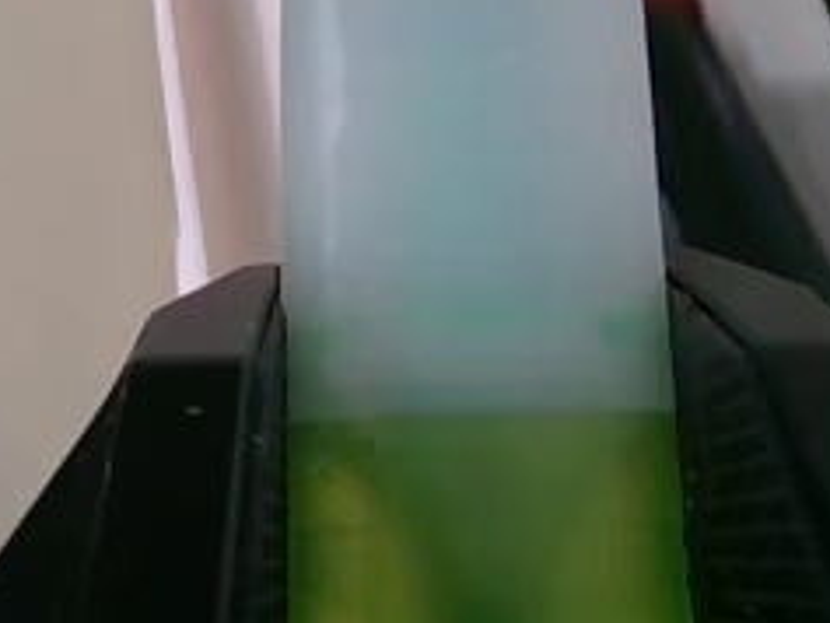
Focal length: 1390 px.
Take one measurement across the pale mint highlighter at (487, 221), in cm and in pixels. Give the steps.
Physical span ~ 2.4 cm
Edges: (288, 223), (656, 221)
Span in the image = sqrt((656 - 288)**2 + (223 - 221)**2) = 368 px
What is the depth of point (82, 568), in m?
0.07
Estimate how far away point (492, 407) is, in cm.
8.5
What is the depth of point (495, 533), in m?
0.08
